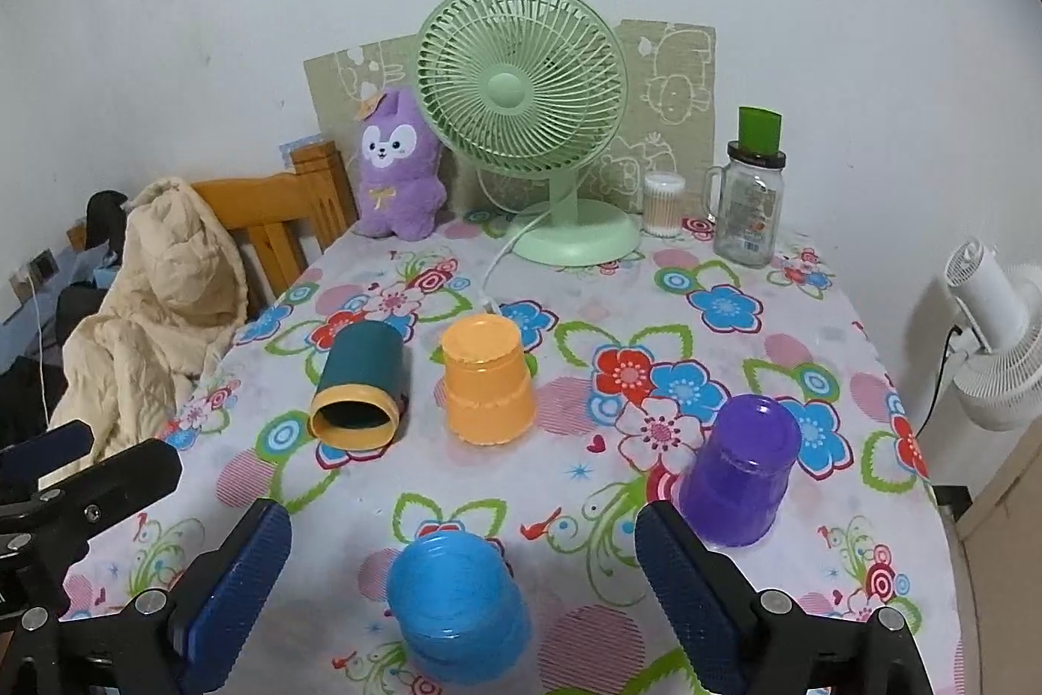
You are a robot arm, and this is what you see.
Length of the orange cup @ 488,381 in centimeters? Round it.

9 cm

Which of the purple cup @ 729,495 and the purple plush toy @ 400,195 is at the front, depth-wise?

the purple cup

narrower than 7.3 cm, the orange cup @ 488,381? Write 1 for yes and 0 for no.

1

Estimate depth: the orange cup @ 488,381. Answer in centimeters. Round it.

29 cm

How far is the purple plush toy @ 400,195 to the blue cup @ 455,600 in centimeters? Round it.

54 cm

